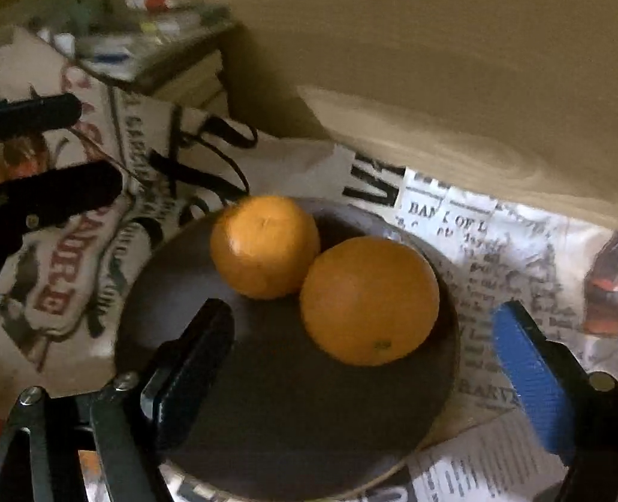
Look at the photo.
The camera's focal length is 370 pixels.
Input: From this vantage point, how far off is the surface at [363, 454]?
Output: roughly 15.4 cm
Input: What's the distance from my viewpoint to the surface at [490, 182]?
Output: roughly 24.3 cm
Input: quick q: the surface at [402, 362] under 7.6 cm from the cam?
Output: no
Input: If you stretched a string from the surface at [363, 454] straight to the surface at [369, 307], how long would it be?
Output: roughly 7.3 cm
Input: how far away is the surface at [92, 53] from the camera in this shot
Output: roughly 21.5 cm
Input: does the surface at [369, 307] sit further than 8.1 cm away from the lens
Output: yes
